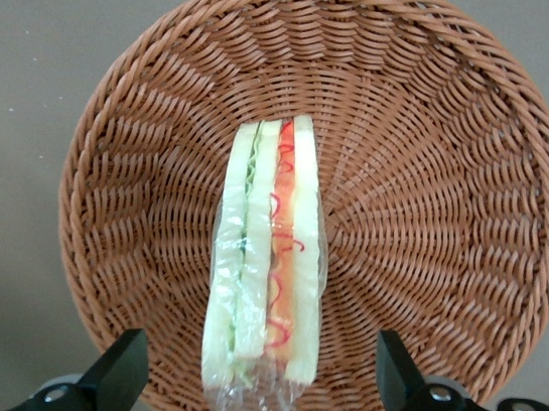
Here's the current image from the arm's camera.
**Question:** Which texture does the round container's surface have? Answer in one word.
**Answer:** Woven

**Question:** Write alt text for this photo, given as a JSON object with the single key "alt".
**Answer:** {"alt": "A plastic-wrapped sandwich in a round brown wicker basket, with two black gripper fingers at the bottom edge"}

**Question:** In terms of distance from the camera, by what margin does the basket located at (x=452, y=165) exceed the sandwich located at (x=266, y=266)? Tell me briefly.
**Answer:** About 2.9 inches further away.

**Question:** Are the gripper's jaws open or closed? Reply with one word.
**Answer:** Open

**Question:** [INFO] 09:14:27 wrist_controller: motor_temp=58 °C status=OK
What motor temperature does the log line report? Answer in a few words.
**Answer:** 58 °C

